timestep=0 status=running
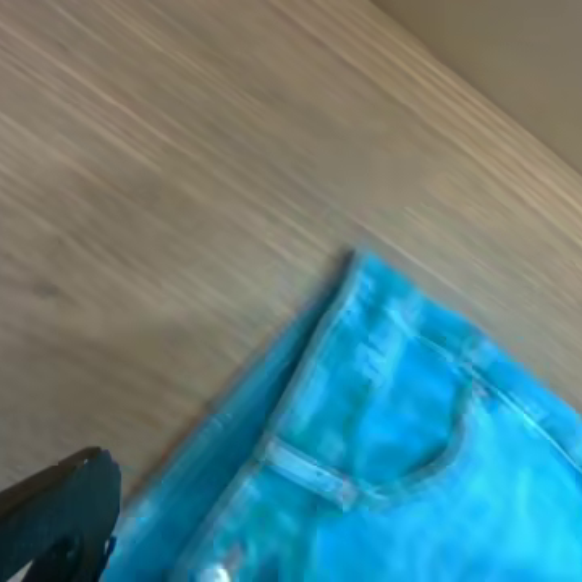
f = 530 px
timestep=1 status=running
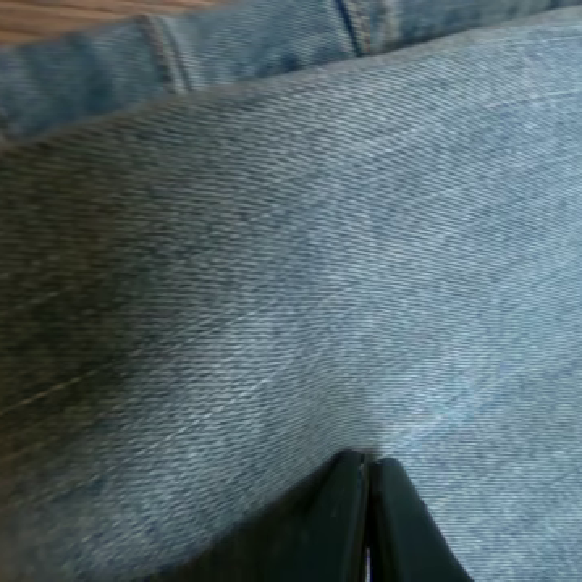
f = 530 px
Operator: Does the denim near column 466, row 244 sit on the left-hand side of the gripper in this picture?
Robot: no
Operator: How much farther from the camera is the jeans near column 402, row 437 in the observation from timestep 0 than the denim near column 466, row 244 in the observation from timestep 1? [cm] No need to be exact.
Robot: 15 cm
